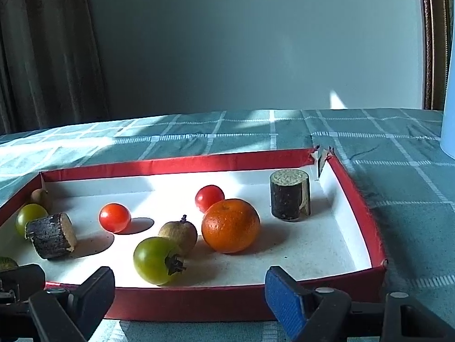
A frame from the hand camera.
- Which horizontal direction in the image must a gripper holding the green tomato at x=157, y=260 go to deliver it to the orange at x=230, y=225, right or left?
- right
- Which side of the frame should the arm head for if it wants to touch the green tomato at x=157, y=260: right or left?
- left
